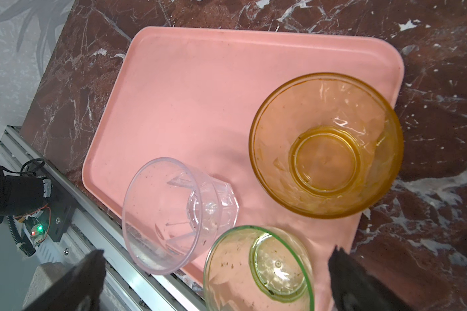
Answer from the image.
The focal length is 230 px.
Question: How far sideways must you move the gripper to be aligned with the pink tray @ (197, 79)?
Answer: 20 millimetres to the left

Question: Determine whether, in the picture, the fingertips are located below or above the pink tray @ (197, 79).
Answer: below

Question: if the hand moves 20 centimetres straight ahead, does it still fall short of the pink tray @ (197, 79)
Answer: yep

